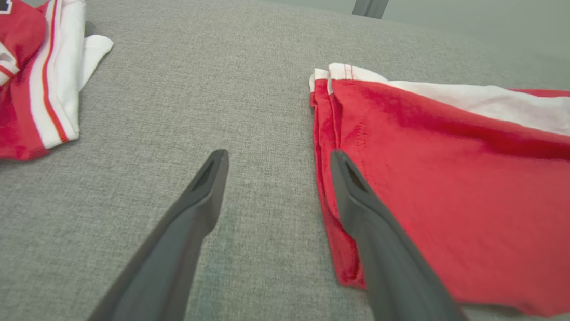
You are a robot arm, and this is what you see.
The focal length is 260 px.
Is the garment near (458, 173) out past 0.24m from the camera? No
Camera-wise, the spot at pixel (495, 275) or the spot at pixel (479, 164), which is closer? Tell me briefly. the spot at pixel (495, 275)
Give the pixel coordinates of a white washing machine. This photo doesn't show any white washing machine.
